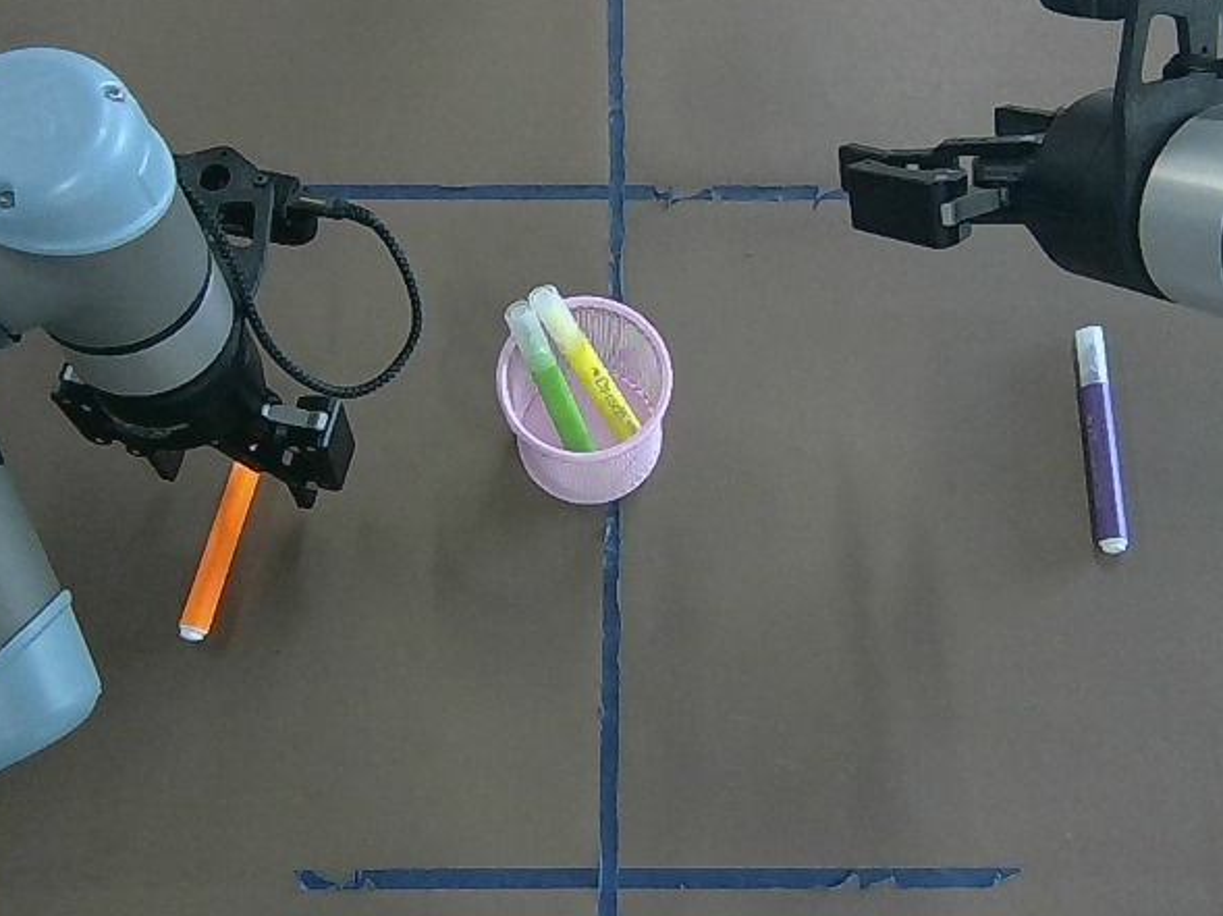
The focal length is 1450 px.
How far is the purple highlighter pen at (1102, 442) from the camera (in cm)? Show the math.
Edges: (1090, 329), (1113, 556)
Actual size ≈ 13.5 cm
Size in pixels = sqrt((1113 - 1090)^2 + (556 - 329)^2) = 228 px
Distance from the camera = focal length * actual size / size in pixels = 1450 * 13.5 / 228 = 85.9 cm
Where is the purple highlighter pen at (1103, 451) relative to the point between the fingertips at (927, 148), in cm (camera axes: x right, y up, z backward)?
13.0, -15.1, -15.2
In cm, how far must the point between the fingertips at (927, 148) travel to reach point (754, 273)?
22.0
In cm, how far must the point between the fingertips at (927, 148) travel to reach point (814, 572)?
25.8
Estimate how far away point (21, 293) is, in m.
0.532
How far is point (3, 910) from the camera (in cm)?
74.7
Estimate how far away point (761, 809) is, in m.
0.767
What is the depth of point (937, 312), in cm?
87.0
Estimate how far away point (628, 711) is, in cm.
78.8
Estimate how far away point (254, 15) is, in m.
0.939
